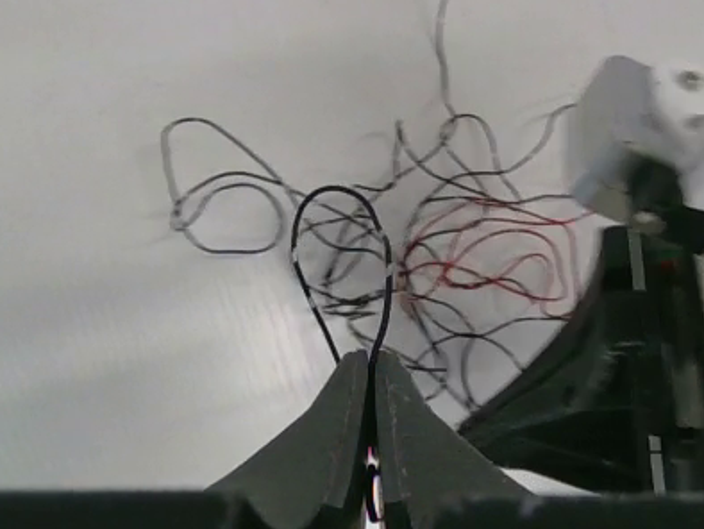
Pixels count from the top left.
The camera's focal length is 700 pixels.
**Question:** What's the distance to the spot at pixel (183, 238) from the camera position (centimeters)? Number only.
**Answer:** 33.8

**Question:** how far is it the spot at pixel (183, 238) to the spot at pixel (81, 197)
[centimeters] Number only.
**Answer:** 5.0

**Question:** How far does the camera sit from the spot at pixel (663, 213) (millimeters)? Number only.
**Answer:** 178

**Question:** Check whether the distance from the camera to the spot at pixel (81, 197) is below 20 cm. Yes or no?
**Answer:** No.

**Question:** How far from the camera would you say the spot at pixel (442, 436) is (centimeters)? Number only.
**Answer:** 9.5

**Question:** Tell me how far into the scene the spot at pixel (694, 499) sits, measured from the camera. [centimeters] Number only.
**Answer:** 3.2

